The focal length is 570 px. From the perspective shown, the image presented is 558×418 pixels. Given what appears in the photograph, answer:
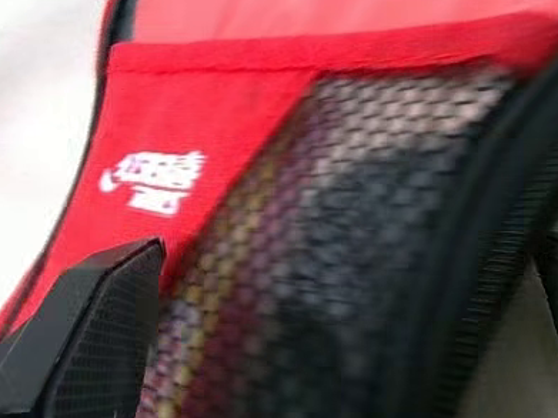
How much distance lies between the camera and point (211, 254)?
10.7 centimetres

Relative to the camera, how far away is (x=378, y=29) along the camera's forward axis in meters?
0.11

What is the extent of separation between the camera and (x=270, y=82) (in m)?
0.12

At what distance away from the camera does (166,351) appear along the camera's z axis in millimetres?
100

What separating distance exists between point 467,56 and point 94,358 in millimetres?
70

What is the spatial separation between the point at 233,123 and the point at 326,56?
0.02 metres

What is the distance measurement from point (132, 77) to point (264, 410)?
0.303 ft

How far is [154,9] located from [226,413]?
12.3 centimetres

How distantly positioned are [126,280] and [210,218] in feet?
0.10

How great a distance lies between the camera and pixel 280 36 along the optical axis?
0.12 metres

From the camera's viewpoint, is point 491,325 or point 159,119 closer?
point 491,325

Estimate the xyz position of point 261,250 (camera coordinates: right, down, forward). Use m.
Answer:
(-0.003, 0.007, 0.100)

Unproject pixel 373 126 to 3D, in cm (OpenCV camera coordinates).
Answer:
(1.6, -1.4, 9.6)

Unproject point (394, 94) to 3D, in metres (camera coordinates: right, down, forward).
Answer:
(0.020, -0.019, 0.096)

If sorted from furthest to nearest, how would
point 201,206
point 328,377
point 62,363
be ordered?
1. point 201,206
2. point 328,377
3. point 62,363

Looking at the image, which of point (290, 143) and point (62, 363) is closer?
point (62, 363)

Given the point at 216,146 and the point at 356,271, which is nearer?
the point at 356,271

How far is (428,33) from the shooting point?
9.4 centimetres

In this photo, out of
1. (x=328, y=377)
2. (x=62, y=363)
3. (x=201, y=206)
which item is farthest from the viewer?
(x=201, y=206)

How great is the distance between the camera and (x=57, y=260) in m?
0.13

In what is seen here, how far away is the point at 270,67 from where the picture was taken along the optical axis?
0.12m

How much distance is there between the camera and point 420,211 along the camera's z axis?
0.277 ft

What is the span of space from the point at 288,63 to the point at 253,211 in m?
0.03
